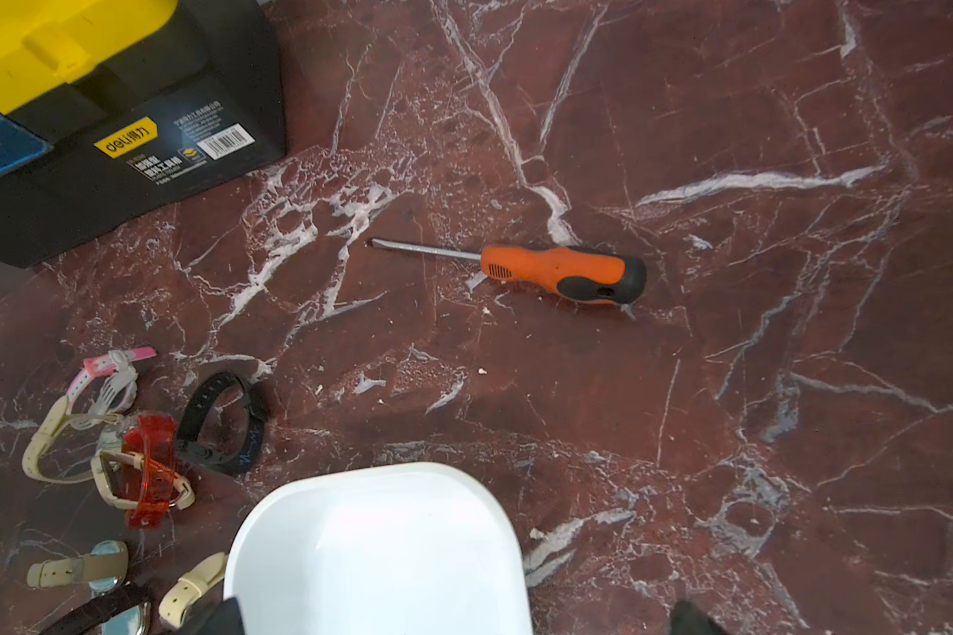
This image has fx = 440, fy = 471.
Quick one: lateral offset from the jaws to the storage box at (387,598) (millimeters)? Tell me briefly.
=> 37 mm left, approximately.
Give the straight-line distance between the orange screwdriver at (560,271) and the tool tip. Answer in millimeters. Tell me briefly.
=> Distance is 214 mm.
What advance is still needed to bring the fingertips level with the storage box at (387,598) (millimeters)? Tell me briefly.
=> 122 mm or so.
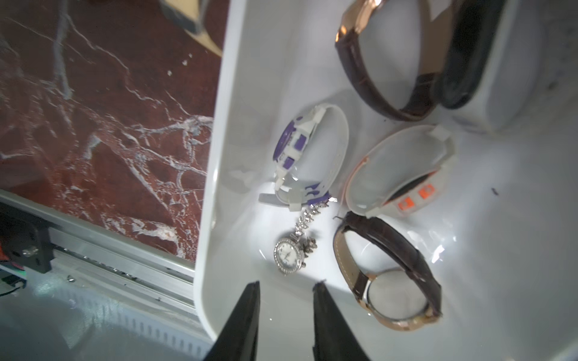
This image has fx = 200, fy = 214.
Quick one: lateral offset from the jaws to the brown-strap watch at (396,281) (millimeters)? Tell me briefly.
=> 81 mm right, approximately.
Give the straight-line distance between the white storage box at (215,156) and the tool tip. Answer in millimeters. Tell me briefly.
=> Distance is 67 mm.
What advance is still needed to bring the fingertips level with the brown-strap watch at (396,281) (millimeters)? Tell me briefly.
=> 38 mm or so.
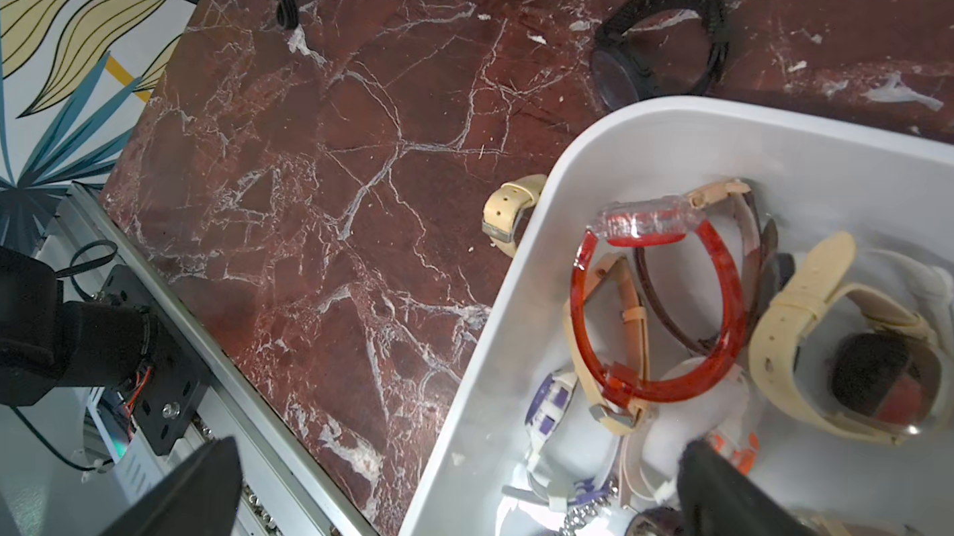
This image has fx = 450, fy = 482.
Quick one: lateral offset from the jaws to the white storage box at (862,159) (millimeters)? Tell me briefly.
=> 140 mm right, approximately.
What advance is still needed to bring the fingertips level with the white storage box at (862,159) (millimeters)? Tell me briefly.
=> 84 mm or so.
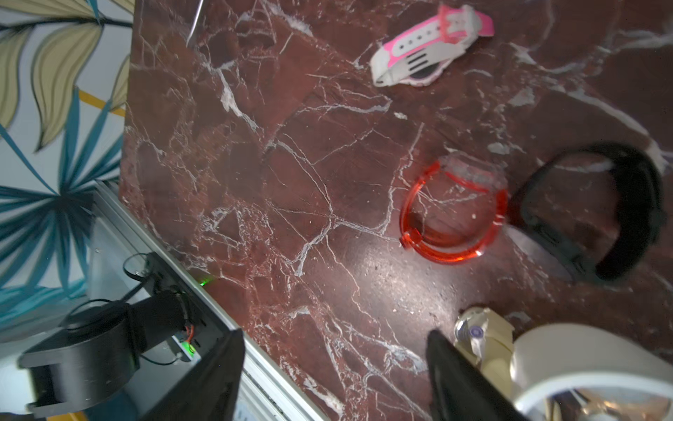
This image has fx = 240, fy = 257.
Quick one: lateral offset from the jaws to the pink-and-white watch at (430,48) (millimeters)? Tell me briefly.
=> 65 mm right, approximately.
What advance is still needed to bring the fingertips level with the black watch at (591,212) (millimeters)? Tell me briefly.
=> 70 mm or so.
